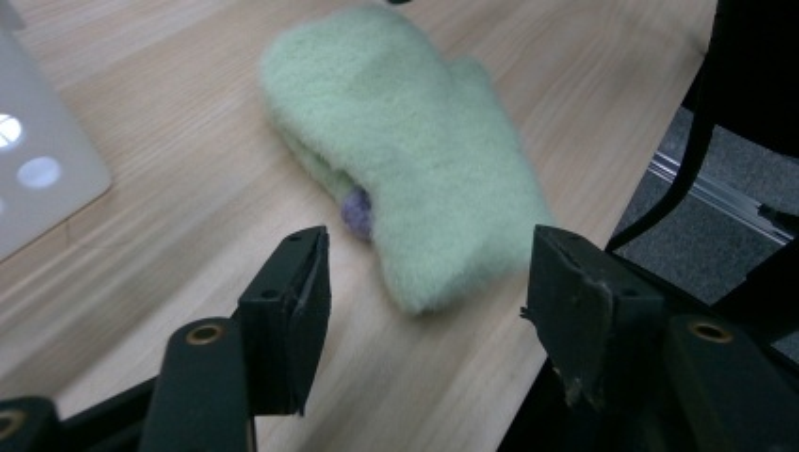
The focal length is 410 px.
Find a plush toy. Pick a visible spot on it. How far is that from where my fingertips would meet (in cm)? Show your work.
Where the fingertips would meet: at (436, 249), depth ≈ 11.2 cm
Plush toy: at (392, 123), depth ≈ 13.3 cm
Ahead = object depth - fingertip depth = 13.3 - 11.2 = 2.1 cm
Right of the fingertips ≈ -1.2 cm
Down from the fingertips ≈ -4.0 cm
Total distance = √(ahead² + right² + down²) = √(2.1² + (-1.2)² + (-4.0)²) = 4.7 cm
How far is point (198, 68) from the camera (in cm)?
16.2
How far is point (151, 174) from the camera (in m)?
0.13
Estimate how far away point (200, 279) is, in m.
0.12
